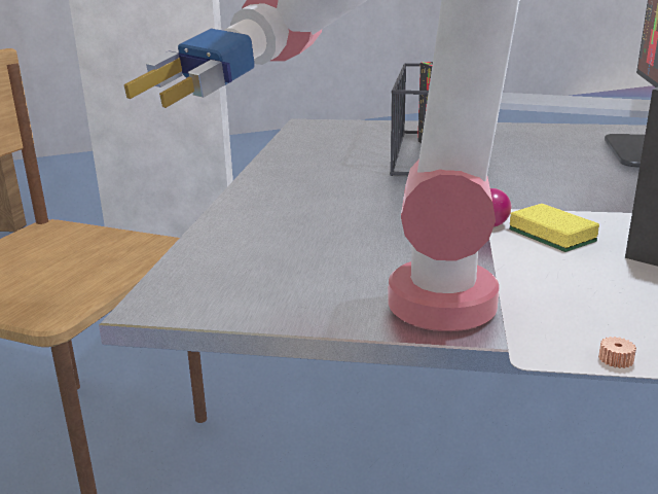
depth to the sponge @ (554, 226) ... 0.938 meters.
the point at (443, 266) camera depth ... 0.737 meters.
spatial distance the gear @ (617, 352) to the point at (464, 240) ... 0.182 meters.
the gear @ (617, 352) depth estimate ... 0.665 meters.
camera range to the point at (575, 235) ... 0.924 meters.
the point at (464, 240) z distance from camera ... 0.706 meters.
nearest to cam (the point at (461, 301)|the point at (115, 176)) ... The point at (461, 301).
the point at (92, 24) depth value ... 1.848 meters.
